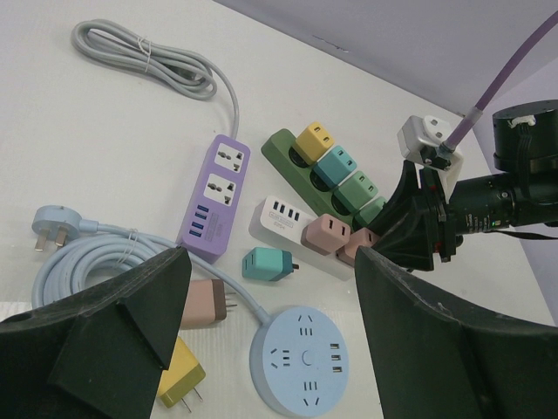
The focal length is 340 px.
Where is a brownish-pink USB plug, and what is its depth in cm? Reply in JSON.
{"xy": [326, 235], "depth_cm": 40.1}
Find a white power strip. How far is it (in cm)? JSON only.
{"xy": [277, 223], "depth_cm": 41.3}
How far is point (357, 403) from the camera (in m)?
0.392
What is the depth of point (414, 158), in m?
0.302
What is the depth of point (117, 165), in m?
0.372
